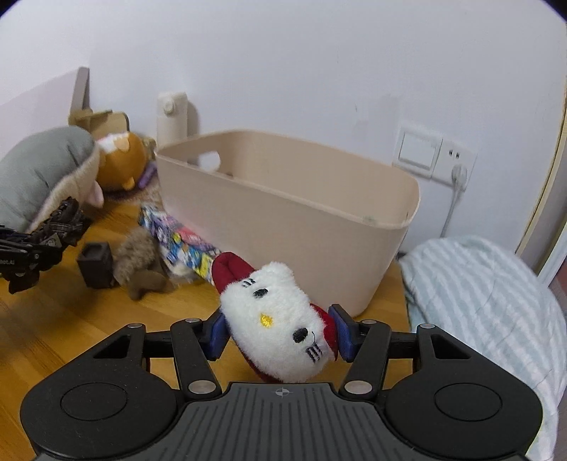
Seen from the camera, the spot at (237, 108) lies at a depth of 46.8 cm.
Measured from the camera, the spot at (223, 225) is 25.0 cm away.
The camera's distance to the spot at (246, 79) is greater than its distance to the spot at (192, 329) by 34.2 cm.
Of the two, the spot at (374, 374) and the spot at (235, 366), the farther is the spot at (235, 366).
Relative to the camera, the spot at (99, 152) sits at a depth of 35.0 cm.
Going straight from the spot at (192, 329) to the spot at (223, 225) covers 17.1 cm.
